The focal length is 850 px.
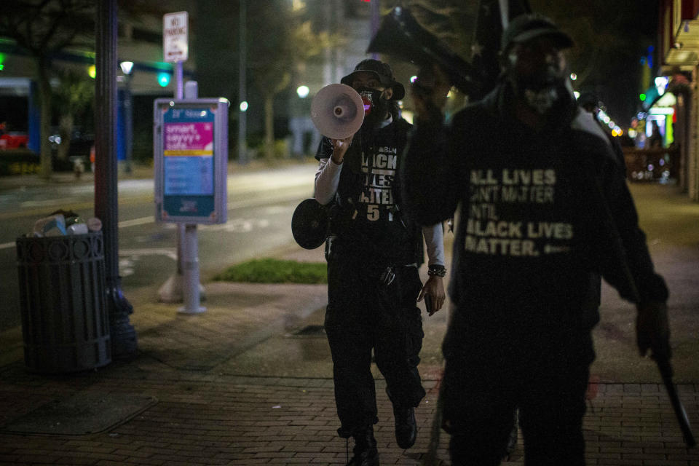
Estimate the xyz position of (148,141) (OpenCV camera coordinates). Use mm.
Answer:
(-10657, -4837, 44875)

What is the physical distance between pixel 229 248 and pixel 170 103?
625 cm

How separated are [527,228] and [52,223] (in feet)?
14.9

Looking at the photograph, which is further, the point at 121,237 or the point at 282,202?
the point at 282,202

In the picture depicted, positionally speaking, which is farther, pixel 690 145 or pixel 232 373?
pixel 690 145

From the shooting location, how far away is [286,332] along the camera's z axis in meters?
7.85

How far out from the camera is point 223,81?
63000mm

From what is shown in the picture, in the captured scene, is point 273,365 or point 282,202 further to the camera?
point 282,202

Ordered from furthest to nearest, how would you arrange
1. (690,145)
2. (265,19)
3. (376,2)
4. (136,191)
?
(265,19) > (136,191) > (690,145) > (376,2)

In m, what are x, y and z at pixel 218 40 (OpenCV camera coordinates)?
(-9.41, -13.87, 61.06)

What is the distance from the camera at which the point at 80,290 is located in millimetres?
6227

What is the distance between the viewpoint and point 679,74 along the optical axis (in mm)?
22875

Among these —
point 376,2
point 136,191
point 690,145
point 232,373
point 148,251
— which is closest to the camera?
point 232,373

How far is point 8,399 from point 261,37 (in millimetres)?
51653

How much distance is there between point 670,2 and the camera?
22312mm

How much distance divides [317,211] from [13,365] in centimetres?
367

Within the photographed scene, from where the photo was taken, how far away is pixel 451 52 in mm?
3004

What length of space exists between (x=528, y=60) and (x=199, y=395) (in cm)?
402

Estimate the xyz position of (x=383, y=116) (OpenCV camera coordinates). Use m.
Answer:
(0.17, -0.60, 4.38)

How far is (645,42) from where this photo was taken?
40.3 m

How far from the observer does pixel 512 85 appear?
2.80 meters

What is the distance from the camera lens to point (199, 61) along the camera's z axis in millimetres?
63719

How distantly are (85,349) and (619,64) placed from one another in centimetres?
5204
